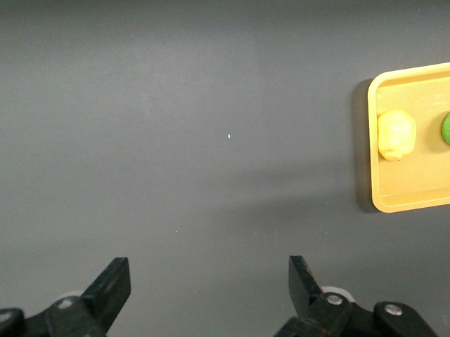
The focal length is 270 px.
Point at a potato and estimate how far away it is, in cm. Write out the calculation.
Position in the image: (396, 135)
Endpoints: (396, 109), (398, 159)
Size in pixels = sqrt((398 - 396)^2 + (159 - 109)^2) = 50 px
Actual size ≈ 9.0 cm
Depth = focal length * actual size / size in pixels = 270 * 9.0 / 50 = 48.6 cm
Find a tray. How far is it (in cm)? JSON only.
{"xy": [393, 200], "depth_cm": 53.6}
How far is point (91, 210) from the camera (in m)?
0.538
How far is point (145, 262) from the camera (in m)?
0.562
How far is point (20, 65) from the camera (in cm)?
48.5
